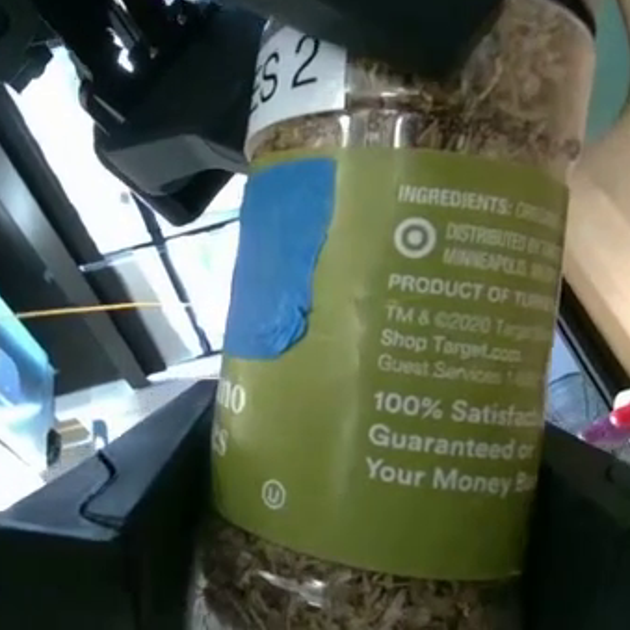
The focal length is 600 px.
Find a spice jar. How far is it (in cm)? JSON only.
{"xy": [400, 270], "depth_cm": 6.5}
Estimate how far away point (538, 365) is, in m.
0.069
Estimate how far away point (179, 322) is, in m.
4.288
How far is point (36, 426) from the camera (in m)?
3.634
